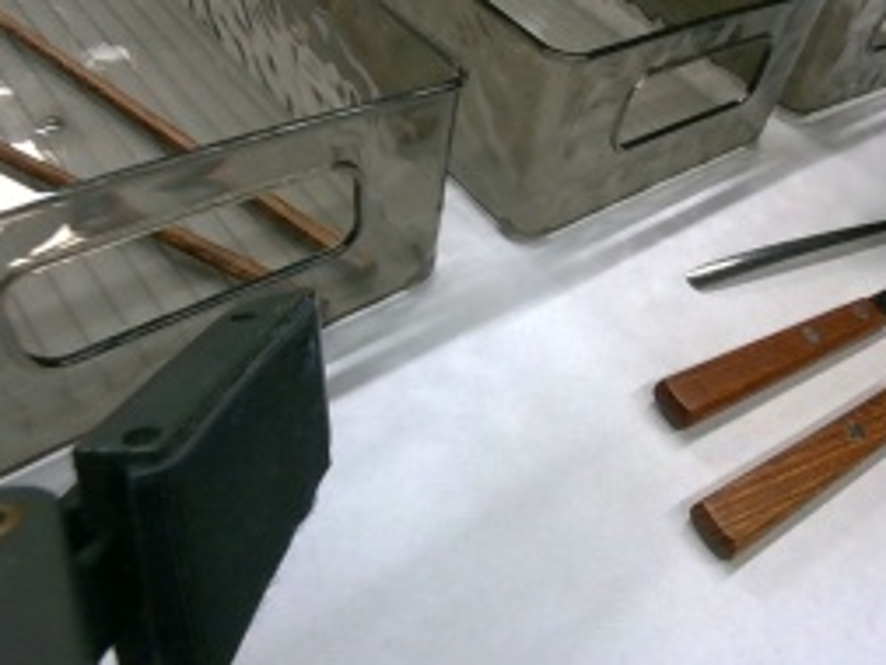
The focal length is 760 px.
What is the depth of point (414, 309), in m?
0.241
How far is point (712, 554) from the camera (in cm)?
20.0
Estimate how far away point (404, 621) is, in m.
0.173
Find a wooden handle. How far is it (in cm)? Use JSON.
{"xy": [782, 484], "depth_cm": 21.0}
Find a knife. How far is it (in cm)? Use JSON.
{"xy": [737, 372], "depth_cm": 23.5}
